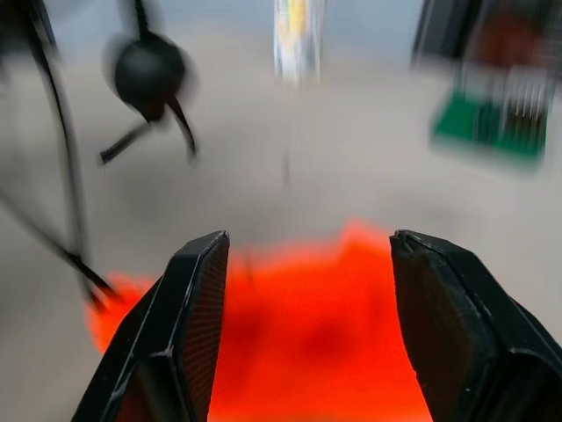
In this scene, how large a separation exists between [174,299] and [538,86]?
47.0 cm

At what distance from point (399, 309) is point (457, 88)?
0.438 meters

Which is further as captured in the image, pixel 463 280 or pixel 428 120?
pixel 428 120

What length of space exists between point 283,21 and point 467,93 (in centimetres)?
24.9

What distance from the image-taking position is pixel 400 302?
0.092 metres

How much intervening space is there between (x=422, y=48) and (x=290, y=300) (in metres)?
0.772

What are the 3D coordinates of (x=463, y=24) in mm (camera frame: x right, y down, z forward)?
(413, -420, 771)

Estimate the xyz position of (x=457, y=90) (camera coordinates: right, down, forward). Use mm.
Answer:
(226, -153, 435)

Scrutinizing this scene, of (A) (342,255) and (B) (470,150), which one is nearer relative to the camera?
(A) (342,255)

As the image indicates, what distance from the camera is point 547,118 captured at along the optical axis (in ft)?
1.290

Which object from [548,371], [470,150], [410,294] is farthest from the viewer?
[470,150]

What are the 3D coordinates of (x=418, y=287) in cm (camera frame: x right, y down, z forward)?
(3.2, 1.7, 7.9)

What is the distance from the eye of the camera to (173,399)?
0.199 feet

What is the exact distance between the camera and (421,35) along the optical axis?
2.483 feet

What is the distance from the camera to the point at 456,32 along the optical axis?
0.768 meters

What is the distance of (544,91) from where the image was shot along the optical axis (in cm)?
38.2

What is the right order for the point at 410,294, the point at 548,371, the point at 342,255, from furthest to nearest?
the point at 342,255 > the point at 410,294 > the point at 548,371

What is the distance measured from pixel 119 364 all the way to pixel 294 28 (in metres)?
0.467

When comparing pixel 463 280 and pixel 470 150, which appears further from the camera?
pixel 470 150

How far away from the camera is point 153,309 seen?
65 mm

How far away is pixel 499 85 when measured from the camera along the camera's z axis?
1.332 ft

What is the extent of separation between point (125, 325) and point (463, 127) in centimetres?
39.6

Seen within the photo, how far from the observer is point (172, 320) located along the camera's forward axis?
6.2 centimetres
